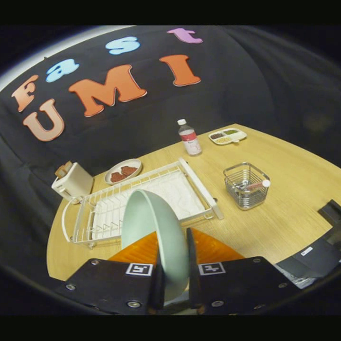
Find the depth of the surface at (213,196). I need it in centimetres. 42.4
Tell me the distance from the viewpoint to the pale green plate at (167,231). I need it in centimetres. 10.5
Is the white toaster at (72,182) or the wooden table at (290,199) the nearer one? wooden table
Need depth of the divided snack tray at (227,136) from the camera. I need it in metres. 0.649
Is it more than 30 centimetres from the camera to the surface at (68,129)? yes
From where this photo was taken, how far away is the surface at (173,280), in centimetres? 7.9
